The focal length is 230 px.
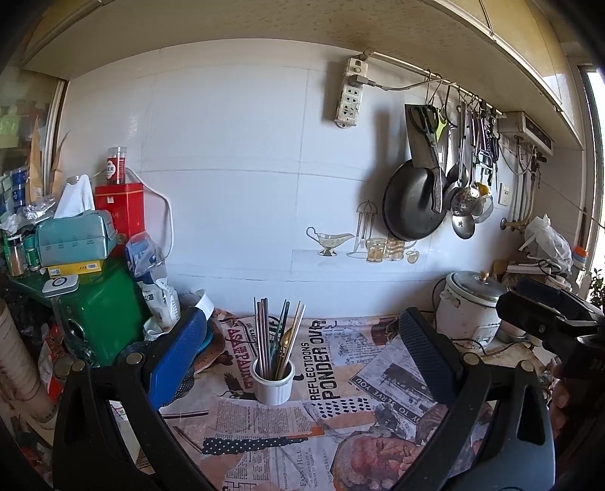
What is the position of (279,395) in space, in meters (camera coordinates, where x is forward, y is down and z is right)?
(0.405, 0.315, -0.049)

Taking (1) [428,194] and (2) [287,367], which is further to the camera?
(1) [428,194]

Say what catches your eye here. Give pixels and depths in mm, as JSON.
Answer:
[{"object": "newspaper-print table covering", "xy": [340, 378], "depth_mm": 514}]

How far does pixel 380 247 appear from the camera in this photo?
661 millimetres

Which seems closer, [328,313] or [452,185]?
[452,185]

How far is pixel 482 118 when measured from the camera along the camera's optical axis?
1.604ft

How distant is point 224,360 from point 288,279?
0.29 meters

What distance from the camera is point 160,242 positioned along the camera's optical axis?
1.850ft

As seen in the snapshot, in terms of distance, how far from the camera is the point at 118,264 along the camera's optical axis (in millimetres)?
430

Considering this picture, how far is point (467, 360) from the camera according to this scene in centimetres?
6.4

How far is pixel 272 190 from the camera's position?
57.4cm

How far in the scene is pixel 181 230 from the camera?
0.57 m

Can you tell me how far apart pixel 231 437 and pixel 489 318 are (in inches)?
28.84

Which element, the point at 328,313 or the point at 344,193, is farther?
the point at 328,313

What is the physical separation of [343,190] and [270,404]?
55.2 centimetres

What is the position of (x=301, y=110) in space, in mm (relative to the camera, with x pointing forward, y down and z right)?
(521, -337, -3)

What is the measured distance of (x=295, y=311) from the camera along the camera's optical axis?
2.240 ft

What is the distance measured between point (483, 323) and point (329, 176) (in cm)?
62.8
